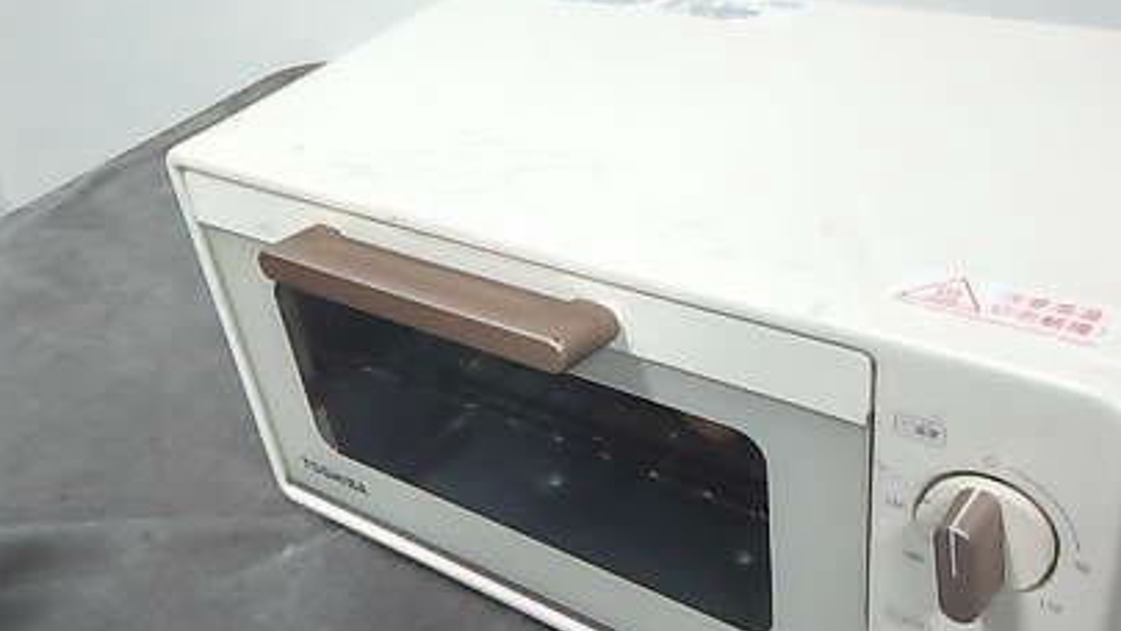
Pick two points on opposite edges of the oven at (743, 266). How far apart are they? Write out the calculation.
Physical size ≈ 26.6 cm
Edges: (568, 628), (869, 9)
Apparent size = √((869 - 568)² + (628 - 9)²) = 688 px
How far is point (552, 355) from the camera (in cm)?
36.7
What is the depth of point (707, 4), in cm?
51.6
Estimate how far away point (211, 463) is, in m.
0.660
